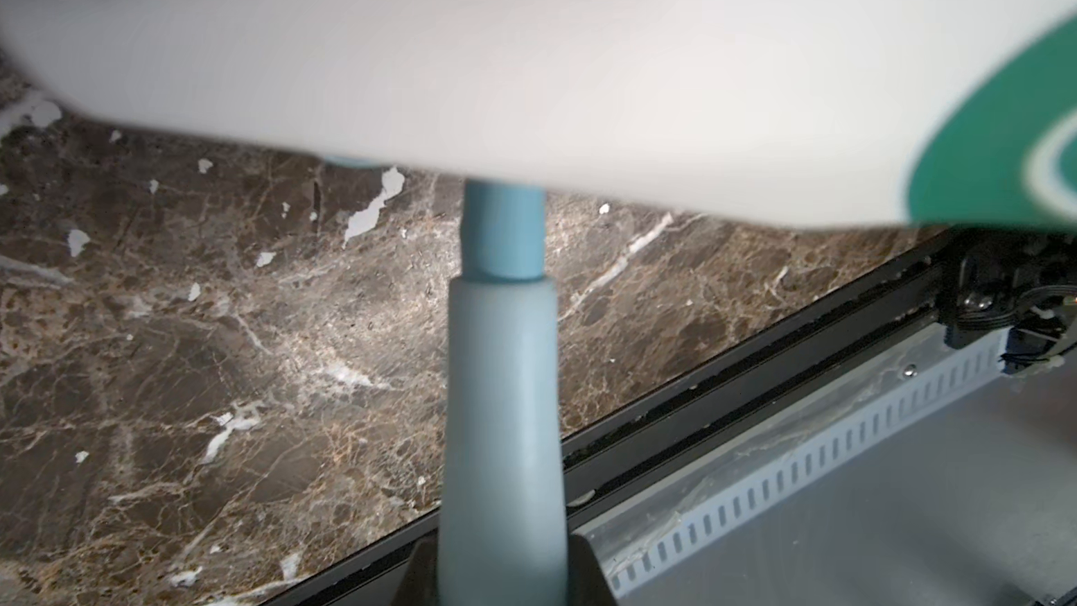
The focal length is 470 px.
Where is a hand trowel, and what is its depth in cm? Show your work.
Location: (499, 430)
Opposite edges: (445, 451), (560, 451)
Apparent size = 560 - 445 = 115 px
True size: about 1.8 cm
Depth = focal length * true size / apparent size = 470 * 1.8 / 115 = 7.4 cm
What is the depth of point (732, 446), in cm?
27.2
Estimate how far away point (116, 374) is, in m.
0.17
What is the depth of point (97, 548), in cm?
18.4
